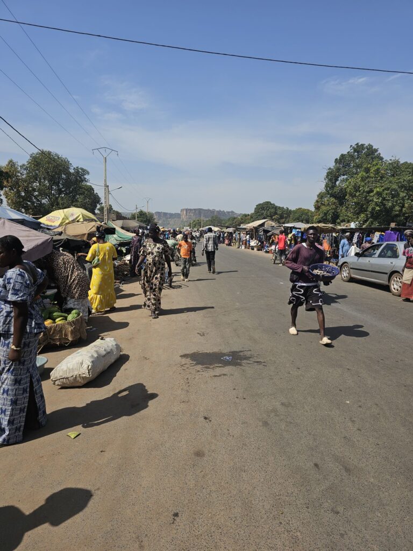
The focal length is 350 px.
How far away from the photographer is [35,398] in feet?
10.8

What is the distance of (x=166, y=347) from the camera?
221 inches

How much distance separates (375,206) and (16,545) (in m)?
25.7

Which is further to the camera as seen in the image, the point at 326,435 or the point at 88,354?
the point at 88,354

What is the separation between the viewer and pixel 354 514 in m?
2.25

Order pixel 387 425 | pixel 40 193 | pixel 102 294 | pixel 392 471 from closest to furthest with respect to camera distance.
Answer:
pixel 392 471
pixel 387 425
pixel 102 294
pixel 40 193

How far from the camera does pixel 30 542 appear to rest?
2.09m

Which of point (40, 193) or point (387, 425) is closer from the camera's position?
point (387, 425)

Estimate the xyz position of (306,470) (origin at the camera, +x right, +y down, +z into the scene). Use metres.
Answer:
(0.77, 1.49, 2.67)

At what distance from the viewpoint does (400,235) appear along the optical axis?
1930cm

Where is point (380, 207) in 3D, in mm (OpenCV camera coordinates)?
(11717, -4546, 23500)

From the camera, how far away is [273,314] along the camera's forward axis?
7.67 metres

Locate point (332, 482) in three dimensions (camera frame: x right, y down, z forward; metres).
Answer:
(0.91, 1.50, 2.53)

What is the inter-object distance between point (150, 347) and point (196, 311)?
252 centimetres

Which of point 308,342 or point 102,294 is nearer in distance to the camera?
point 308,342

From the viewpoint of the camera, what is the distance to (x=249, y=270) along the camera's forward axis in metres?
16.4

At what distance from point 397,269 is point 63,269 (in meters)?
9.18

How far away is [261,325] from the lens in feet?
22.2

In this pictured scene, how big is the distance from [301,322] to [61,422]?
4876 mm

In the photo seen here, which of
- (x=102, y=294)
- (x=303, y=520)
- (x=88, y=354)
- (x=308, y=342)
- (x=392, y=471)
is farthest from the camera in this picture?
(x=102, y=294)

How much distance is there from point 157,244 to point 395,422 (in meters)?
5.52

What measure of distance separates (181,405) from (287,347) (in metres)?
2.33

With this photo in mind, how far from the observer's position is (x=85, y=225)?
39.1 ft
